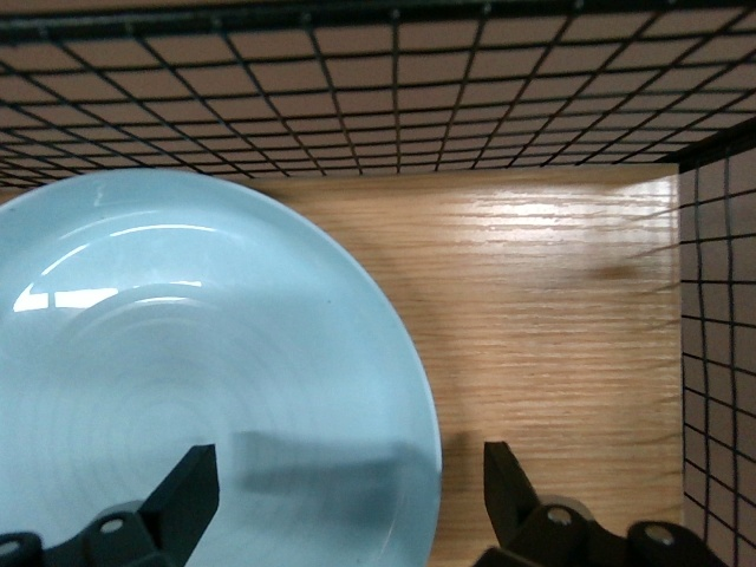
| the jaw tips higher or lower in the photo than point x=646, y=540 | Higher |
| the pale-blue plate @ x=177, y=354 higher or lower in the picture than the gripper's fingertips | Higher |
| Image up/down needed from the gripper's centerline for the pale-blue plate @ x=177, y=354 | Up |
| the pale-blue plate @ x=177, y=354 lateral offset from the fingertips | 0.059m left |
